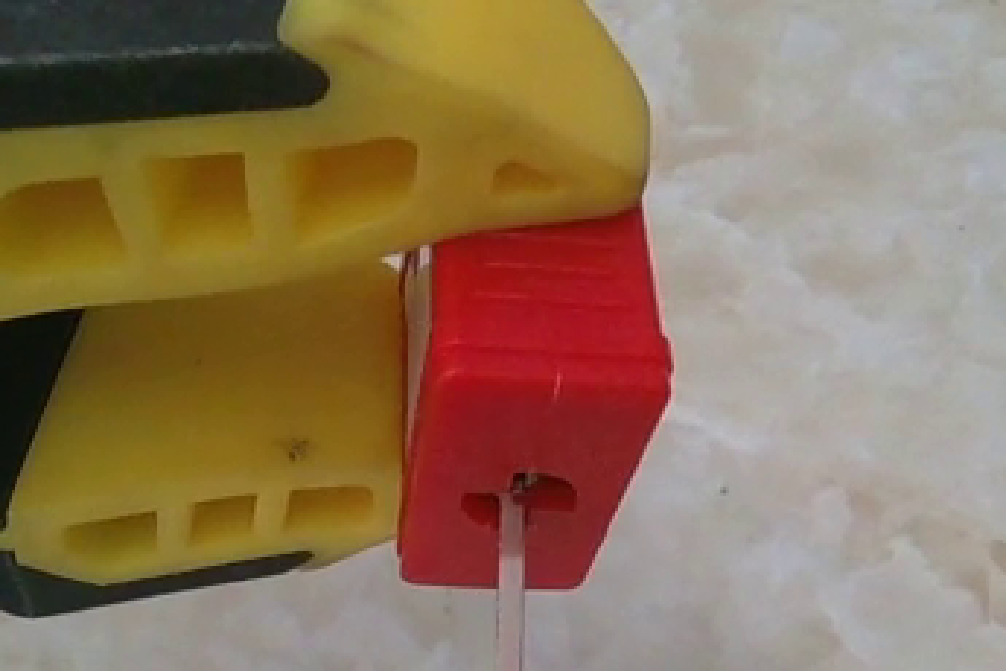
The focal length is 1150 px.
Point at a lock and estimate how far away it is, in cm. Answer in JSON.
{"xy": [532, 377], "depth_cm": 9.4}
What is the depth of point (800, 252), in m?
0.341
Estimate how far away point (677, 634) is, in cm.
29.0
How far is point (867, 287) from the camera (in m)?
0.326
